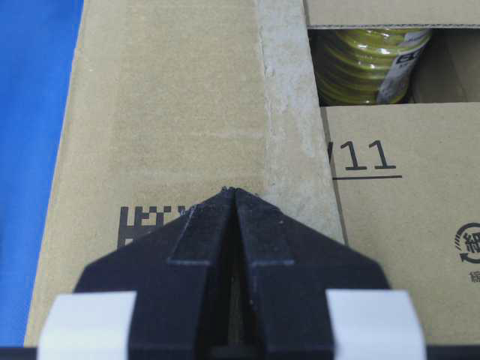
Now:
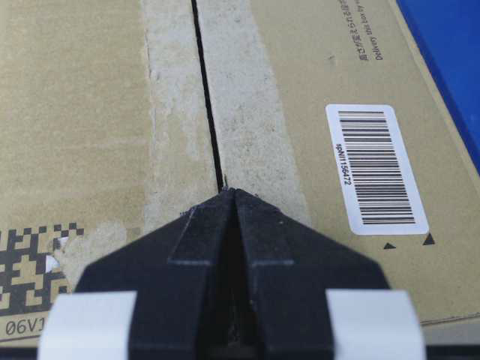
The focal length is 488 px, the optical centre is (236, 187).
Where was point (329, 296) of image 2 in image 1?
on the gripper
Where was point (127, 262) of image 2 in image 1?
on the gripper
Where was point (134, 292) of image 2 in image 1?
on the gripper
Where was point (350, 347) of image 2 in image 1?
on the gripper
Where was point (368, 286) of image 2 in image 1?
on the gripper
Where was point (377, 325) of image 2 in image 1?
on the gripper
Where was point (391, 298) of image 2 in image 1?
on the gripper
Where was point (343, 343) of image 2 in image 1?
on the gripper
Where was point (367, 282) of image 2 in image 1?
on the gripper
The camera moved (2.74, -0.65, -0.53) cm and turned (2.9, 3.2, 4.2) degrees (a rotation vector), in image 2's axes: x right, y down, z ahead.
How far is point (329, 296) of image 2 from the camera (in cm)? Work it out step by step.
Match in image 1: it moves with the camera, so can't triangulate
Depth by eye ≈ 8.3 cm
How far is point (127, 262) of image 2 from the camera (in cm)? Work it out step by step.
Match in image 1: it moves with the camera, so can't triangulate
Depth by eye ≈ 9.8 cm
